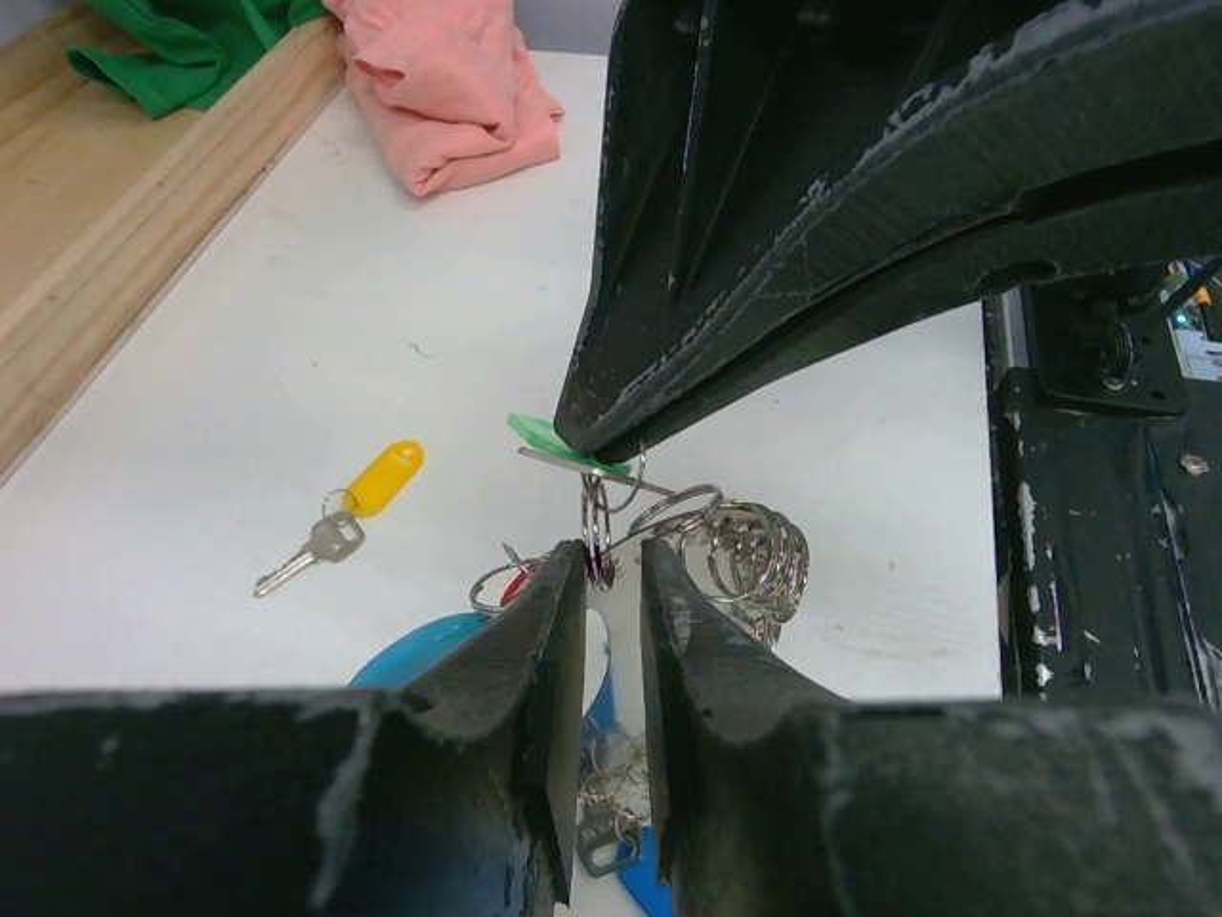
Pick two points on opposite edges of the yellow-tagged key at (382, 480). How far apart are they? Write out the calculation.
Physical size ≈ 4.7 cm
Edge pixels: (351, 511), (419, 444)
Size in the image = √((419 - 351)² + (511 - 444)²) = 95 px
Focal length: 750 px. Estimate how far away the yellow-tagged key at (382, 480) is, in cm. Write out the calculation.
Depth = focal length · physical size / size in the image = 750 · 4.7 / 95 = 37.1 cm
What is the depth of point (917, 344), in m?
0.407
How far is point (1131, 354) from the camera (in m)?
0.376
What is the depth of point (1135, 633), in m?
0.300
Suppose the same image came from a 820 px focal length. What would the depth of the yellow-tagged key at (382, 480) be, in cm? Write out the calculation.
Depth = focal length · physical size / size in the image = 820 · 4.7 / 95 = 40.6 cm
